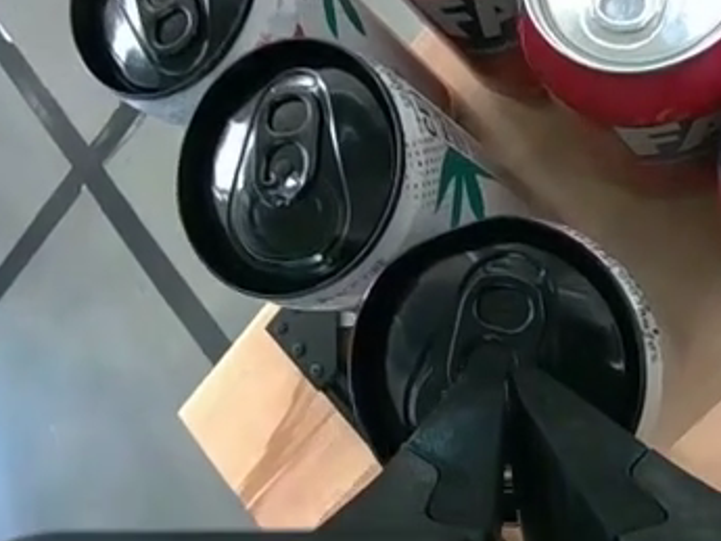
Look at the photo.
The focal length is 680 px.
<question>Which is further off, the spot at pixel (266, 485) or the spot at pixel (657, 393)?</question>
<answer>The spot at pixel (266, 485) is the farther one.</answer>
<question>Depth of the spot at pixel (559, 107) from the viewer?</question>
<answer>It's roughly 0.263 metres from the lens.</answer>
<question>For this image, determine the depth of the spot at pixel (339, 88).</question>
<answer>0.139 metres, roughly.</answer>
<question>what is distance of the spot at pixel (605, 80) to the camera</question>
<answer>I'd estimate 0.147 metres.</answer>
